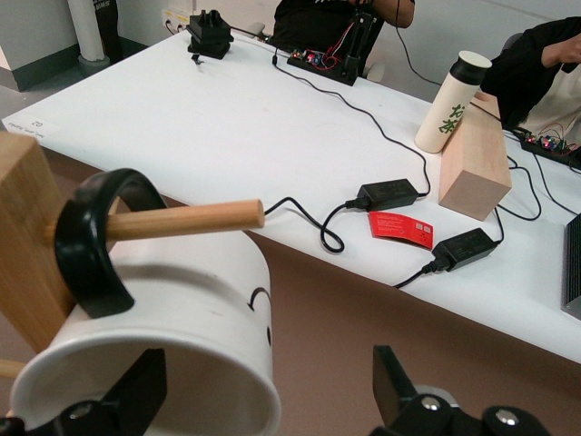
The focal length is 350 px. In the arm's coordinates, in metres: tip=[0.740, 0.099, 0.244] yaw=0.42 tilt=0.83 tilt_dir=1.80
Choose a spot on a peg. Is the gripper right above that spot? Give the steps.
Peg: at (187, 221)
Where the gripper would land: (271, 354)
Gap right in the image ≈ -0.039 m
Gap up in the image ≈ 0.014 m
Image right, in the arm's axes = (cos(yaw), sin(yaw)) = (cos(0.42), sin(0.42)) = (0.913, 0.408)
Image up, in the arm's axes = (-sin(yaw), cos(yaw)) = (-0.408, 0.913)
Move = gap right * image right + gap up * image up = -0.039 * (0.913, 0.408) + 0.014 * (-0.408, 0.913) = (-0.041, -0.003) m
New position = tip + move = (0.740, 0.099) + (-0.041, -0.003) = (0.699, 0.096) m
Distance to move = sqrt((-0.041)^2 + (-0.003)^2) = 0.041 m
Lined up (within 0.02 m)? 0.041 >= 0.02, so no
